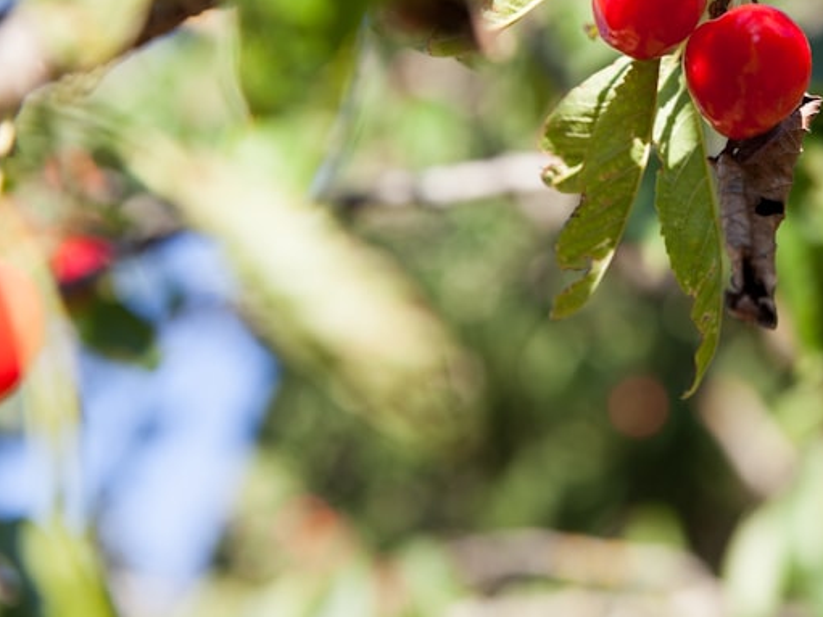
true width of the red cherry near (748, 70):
2.1cm.
